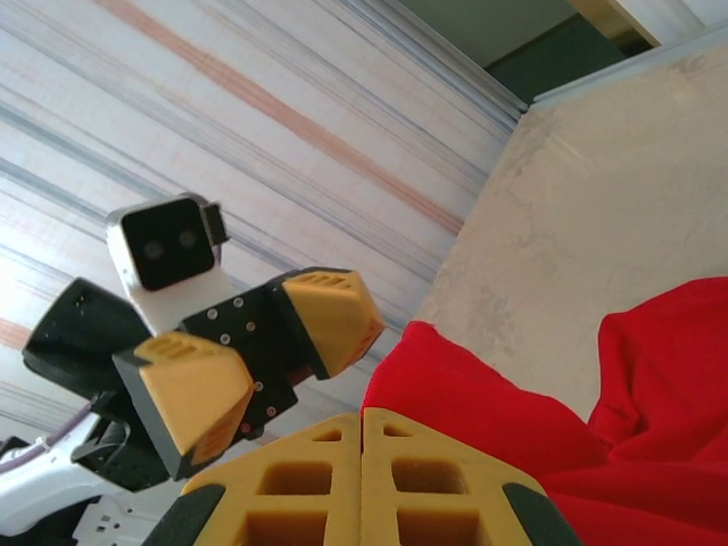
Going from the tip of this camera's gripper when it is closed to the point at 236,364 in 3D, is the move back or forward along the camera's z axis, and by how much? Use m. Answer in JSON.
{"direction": "forward", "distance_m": 0.064}

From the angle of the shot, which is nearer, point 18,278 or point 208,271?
point 208,271

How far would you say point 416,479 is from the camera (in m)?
0.073

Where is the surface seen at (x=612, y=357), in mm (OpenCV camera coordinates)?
(211, 74, 374)

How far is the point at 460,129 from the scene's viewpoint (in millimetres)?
851

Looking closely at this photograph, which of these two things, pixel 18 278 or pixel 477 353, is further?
pixel 18 278

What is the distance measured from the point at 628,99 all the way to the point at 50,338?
0.667m

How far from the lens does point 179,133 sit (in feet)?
2.382

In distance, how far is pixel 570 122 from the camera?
2.189ft

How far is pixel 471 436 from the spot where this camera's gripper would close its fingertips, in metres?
0.054

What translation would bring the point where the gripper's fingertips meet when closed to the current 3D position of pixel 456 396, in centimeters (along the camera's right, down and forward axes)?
(2.9, 0.5, 4.4)

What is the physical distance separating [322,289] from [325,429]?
139mm

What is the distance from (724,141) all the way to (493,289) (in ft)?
0.991

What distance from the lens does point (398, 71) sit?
806 mm

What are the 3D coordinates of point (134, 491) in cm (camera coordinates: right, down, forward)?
(-17.0, 16.7, 33.4)

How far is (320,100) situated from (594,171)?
458 millimetres

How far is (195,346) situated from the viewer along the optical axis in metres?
0.174

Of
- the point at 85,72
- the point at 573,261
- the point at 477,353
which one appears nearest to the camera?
the point at 573,261

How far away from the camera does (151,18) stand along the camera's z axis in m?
0.695

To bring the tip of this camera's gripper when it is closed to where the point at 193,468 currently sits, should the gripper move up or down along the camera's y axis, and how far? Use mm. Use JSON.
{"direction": "down", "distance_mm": 44}

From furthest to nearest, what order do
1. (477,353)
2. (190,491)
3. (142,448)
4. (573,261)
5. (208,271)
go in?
(477,353)
(573,261)
(142,448)
(208,271)
(190,491)

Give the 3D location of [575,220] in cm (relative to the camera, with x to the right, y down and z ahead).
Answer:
(26.4, -6.2, 55.1)

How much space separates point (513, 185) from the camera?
2.371 feet

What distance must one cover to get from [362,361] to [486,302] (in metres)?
0.306

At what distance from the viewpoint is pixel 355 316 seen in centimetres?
20.7

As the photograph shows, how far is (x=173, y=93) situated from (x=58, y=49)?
167 millimetres

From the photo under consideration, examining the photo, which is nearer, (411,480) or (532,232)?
(411,480)
